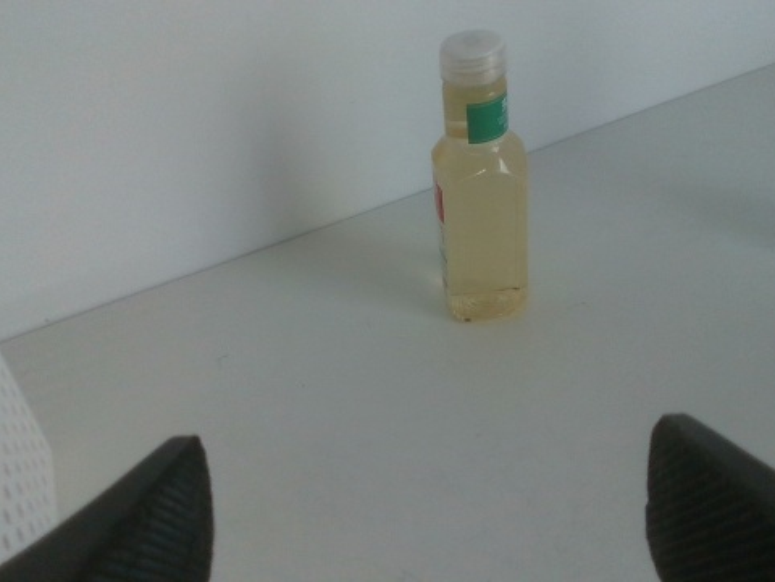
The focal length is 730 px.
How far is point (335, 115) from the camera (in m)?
0.61
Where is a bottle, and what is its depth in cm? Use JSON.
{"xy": [478, 151], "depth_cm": 46.1}
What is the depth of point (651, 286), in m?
0.55
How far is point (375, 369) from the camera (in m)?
0.52
